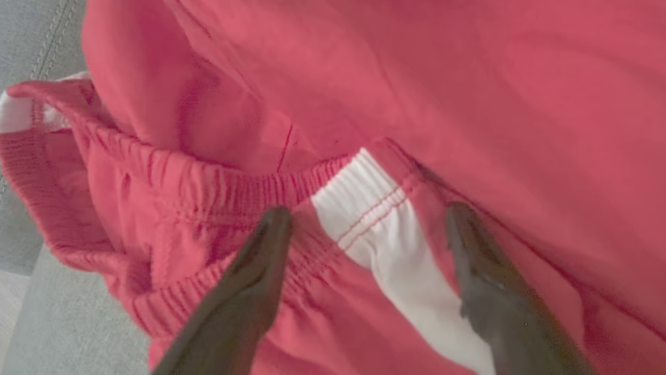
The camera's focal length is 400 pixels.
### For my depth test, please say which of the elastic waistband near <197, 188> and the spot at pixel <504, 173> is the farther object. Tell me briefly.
The elastic waistband near <197, 188> is the more distant one.

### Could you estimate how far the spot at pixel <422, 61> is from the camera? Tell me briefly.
The camera is 10.4 centimeters from the spot at pixel <422, 61>.

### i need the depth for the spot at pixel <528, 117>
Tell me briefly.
Its depth is about 10.5 centimeters.

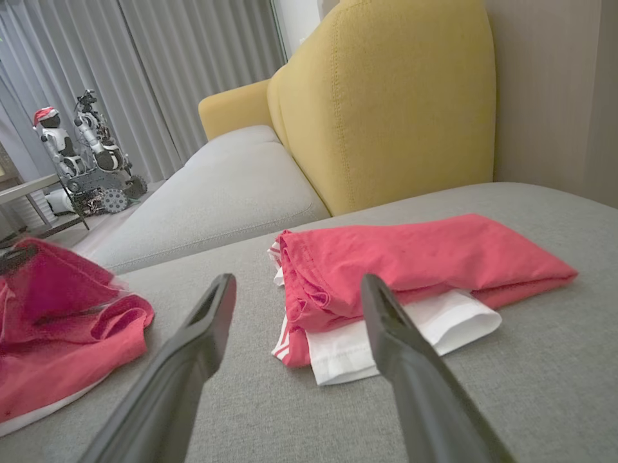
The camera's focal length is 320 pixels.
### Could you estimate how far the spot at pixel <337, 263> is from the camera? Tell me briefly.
The camera is 27.5 centimeters from the spot at pixel <337, 263>.

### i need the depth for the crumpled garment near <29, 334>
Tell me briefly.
Its depth is about 28.1 centimeters.

